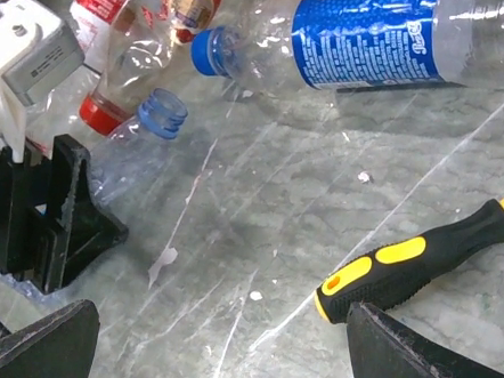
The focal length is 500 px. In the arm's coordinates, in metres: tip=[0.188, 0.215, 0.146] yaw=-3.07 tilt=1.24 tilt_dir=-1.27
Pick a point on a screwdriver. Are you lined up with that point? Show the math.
Screwdriver: pixel (395, 270)
Going straight down, the gripper lands at: (377, 349)
Error right in the picture ≈ 0.020 m
Error up in the picture ≈ 0.034 m
Picture right, in the arm's axes = (cos(yaw), sin(yaw)) = (cos(-3.07), sin(-3.07)) = (-0.997, -0.072)
Picture up, in the arm's axes = (-sin(yaw), cos(yaw)) = (0.072, -0.997)
Move = error right × picture right + error up × picture up = 0.020 × (-0.997, -0.072) + 0.034 × (0.072, -0.997) = (-0.017, -0.035) m
Target = tip + move = (0.188, 0.215) + (-0.017, -0.035) = (0.171, 0.180) m
Length of the move = √((-0.017)² + (-0.035)²) = 0.039 m
Lined up (within 0.02 m)? 0.039 ≥ 0.02, so no
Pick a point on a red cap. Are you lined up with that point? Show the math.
Red cap: pixel (99, 118)
Going straight down, the gripper lands at: (377, 349)
Error right in the picture ≈ -0.187 m
Error up in the picture ≈ 0.181 m
Picture right, in the arm's axes = (cos(yaw), sin(yaw)) = (cos(-3.07), sin(-3.07)) = (-0.997, -0.072)
Picture up, in the arm's axes = (-sin(yaw), cos(yaw)) = (0.072, -0.997)
Move = error right × picture right + error up × picture up = -0.187 × (-0.997, -0.072) + 0.181 × (0.072, -0.997) = (0.199, -0.167) m
Target = tip + move = (0.188, 0.215) + (0.199, -0.167) = (0.387, 0.048) m
Length of the move = √(0.199² + (-0.167)²) = 0.260 m
Lined up (within 0.02 m)? 0.260 ≥ 0.02, so no
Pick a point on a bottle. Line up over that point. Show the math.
Bottle: pixel (476, 32)
Going straight down, the gripper lands at: (377, 349)
Error right in the picture ≈ 0.073 m
Error up in the picture ≈ 0.125 m
Picture right, in the arm's axes = (cos(yaw), sin(yaw)) = (cos(-3.07), sin(-3.07)) = (-0.997, -0.072)
Picture up, in the arm's axes = (-sin(yaw), cos(yaw)) = (0.072, -0.997)
Move = error right × picture right + error up × picture up = 0.073 × (-0.997, -0.072) + 0.125 × (0.072, -0.997) = (-0.064, -0.130) m
Target = tip + move = (0.188, 0.215) + (-0.064, -0.130) = (0.124, 0.085) m
Length of the move = √((-0.064)² + (-0.130)²) = 0.145 m
Lined up to begin with (within 0.02 m)? 0.145 ≥ 0.02, so no
